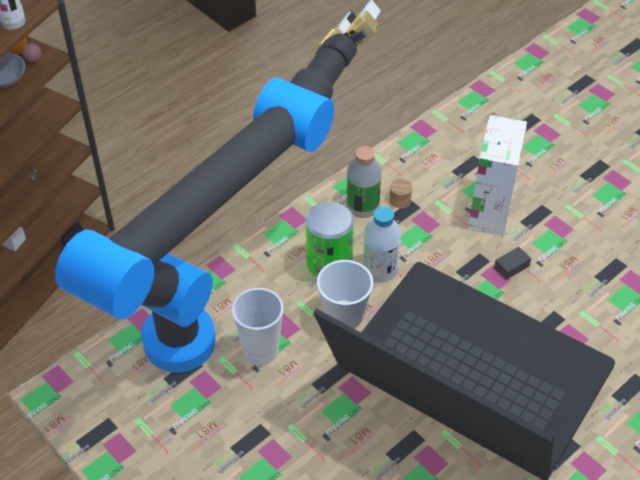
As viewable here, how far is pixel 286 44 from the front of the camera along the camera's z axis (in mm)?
3443

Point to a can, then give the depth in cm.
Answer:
[328,235], 163.5 cm

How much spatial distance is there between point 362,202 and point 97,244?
1.824 feet

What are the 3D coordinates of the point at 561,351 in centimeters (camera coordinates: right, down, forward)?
(35.8, 16.5, 162.0)

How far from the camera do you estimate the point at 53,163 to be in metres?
2.682

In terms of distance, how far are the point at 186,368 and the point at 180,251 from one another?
52.31 inches

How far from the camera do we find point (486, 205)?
68.14 inches

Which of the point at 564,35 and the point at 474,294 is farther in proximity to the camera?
the point at 564,35

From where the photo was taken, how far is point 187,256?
289.8 cm

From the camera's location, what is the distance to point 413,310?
1.667 meters

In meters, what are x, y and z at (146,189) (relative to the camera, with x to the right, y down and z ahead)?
(-0.485, -0.141, 3.050)

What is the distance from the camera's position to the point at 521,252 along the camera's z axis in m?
1.726

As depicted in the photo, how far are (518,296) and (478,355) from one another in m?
0.140

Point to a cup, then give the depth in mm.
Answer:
(258,315), 1611 mm

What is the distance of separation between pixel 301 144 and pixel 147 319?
1.150ft

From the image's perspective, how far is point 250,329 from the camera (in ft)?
5.019

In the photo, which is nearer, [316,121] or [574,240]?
[316,121]

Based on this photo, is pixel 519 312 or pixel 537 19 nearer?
pixel 519 312

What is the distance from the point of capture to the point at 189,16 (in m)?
3.531
